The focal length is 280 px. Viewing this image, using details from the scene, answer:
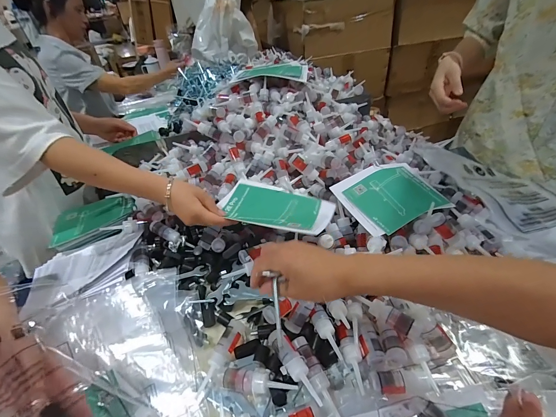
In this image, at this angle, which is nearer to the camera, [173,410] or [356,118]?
[173,410]

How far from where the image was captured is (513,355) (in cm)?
38.4

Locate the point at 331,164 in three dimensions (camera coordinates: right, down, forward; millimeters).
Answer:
(120, -98, 629)

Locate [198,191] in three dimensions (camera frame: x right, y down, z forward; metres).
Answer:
(-0.139, -0.029, 0.490)

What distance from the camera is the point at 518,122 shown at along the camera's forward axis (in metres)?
0.612

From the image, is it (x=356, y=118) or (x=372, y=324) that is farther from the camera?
(x=356, y=118)

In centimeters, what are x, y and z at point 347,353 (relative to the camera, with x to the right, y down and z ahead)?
(9.6, 20.1, 39.2)

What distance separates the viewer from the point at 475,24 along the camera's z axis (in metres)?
0.679

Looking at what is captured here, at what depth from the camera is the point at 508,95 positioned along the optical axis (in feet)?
2.016

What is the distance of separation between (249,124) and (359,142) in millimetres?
277

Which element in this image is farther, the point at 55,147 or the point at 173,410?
the point at 55,147

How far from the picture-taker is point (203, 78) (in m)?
1.030

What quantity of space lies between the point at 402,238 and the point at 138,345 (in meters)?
0.454

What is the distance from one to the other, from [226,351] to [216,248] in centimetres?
18.3

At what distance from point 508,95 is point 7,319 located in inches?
38.67

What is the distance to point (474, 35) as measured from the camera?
70.1 cm

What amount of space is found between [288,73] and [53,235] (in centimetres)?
68.7

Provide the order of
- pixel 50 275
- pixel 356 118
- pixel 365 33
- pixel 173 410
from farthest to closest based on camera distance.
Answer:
pixel 365 33 > pixel 356 118 > pixel 50 275 > pixel 173 410

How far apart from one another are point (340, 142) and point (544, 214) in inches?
16.78

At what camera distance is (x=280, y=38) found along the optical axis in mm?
1761

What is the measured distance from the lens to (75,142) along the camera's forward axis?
48.0cm

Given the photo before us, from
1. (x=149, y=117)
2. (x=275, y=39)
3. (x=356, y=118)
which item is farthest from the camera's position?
(x=275, y=39)

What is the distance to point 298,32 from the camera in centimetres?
142.8
